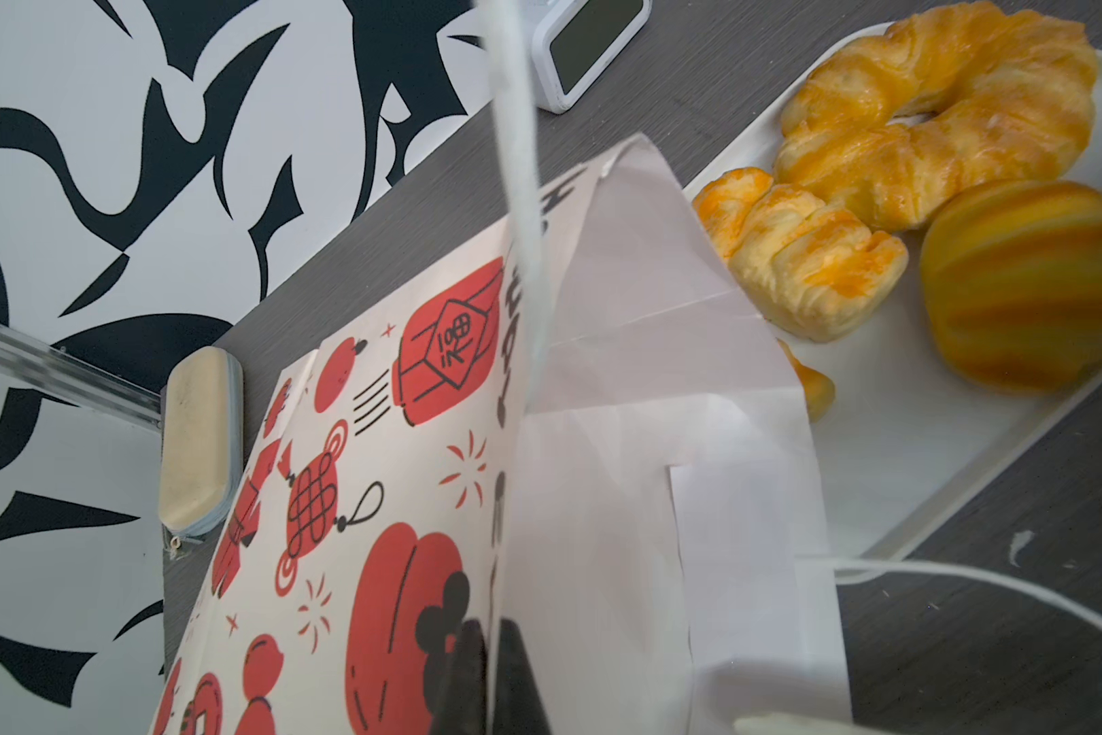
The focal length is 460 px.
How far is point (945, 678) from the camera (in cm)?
18.8
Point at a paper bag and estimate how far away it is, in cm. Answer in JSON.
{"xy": [383, 508], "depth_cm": 13.8}
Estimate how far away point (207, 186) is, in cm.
47.9
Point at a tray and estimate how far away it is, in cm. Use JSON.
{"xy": [918, 437], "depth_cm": 22.2}
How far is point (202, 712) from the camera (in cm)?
18.0
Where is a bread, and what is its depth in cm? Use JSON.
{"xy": [986, 69], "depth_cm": 24.2}
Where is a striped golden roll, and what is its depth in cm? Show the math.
Pixel: (1022, 242)
Edge pixels: (1020, 181), (1020, 392)
Size in pixels = 392 − 181 = 211 px
Physical size ≈ 8.8 cm
Distance = focal length × physical size ÷ size in pixels = 460 × 8.8 ÷ 211 = 19.2 cm
